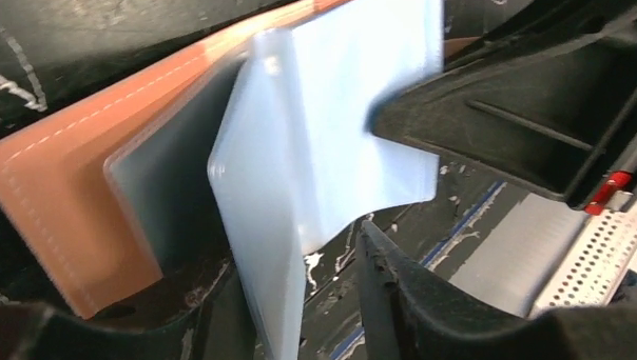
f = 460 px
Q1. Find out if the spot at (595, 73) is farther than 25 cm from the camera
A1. no

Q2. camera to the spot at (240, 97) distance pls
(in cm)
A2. 11.3 cm

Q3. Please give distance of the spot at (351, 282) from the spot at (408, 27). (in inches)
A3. 5.7 in

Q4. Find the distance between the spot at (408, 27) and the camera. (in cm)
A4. 16.3 cm

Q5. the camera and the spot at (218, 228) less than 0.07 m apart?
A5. no

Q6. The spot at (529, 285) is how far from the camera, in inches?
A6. 26.3 in

